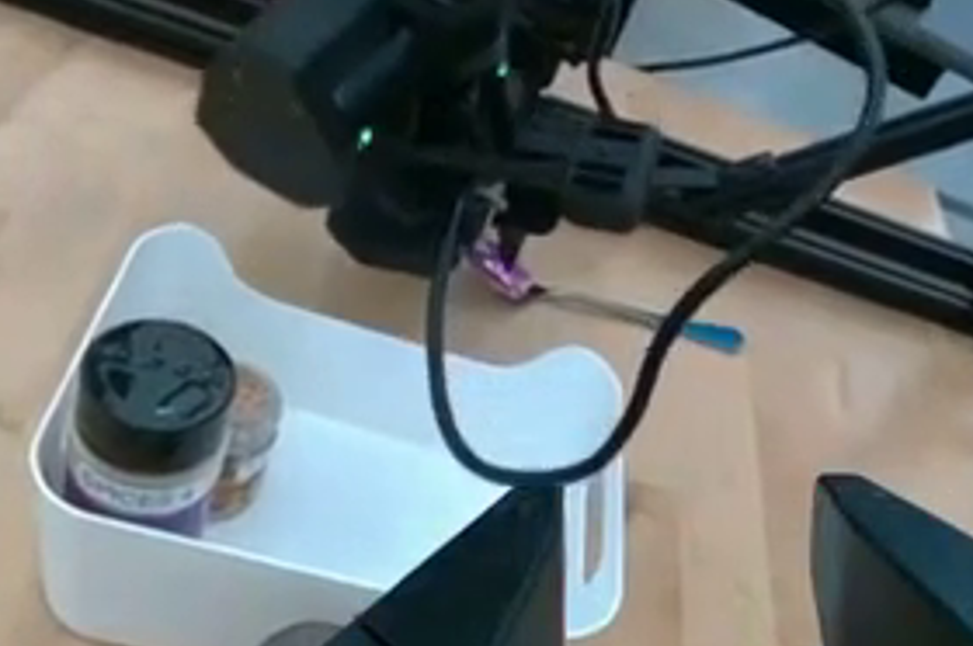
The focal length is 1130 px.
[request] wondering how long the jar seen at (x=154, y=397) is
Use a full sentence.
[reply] The estimate for the length of the jar seen at (x=154, y=397) is 6.1 centimetres.
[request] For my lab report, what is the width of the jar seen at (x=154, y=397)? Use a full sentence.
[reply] Width-wise, the jar seen at (x=154, y=397) comes in at 4.2 centimetres.
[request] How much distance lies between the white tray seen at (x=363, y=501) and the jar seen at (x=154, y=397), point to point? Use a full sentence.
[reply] The direct distance between the white tray seen at (x=363, y=501) and the jar seen at (x=154, y=397) works out to 15.1 centimetres.
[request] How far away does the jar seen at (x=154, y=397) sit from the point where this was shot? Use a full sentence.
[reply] From the lens, the jar seen at (x=154, y=397) is about 32.7 centimetres away.
